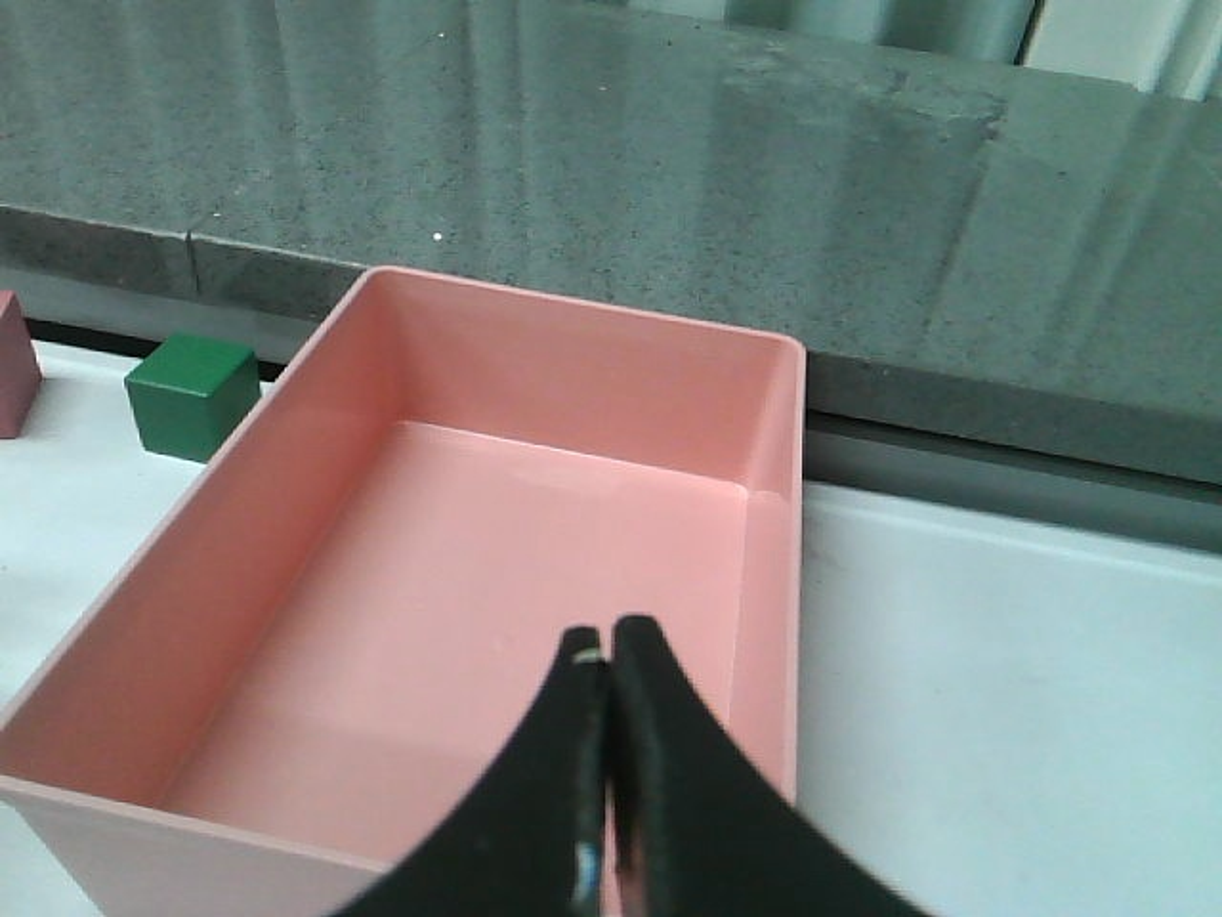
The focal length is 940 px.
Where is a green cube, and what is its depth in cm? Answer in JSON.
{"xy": [193, 390], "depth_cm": 49.9}
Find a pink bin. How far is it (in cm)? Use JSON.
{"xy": [482, 469], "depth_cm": 53.8}
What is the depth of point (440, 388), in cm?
54.7
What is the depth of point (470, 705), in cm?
41.3
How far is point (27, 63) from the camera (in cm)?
69.3
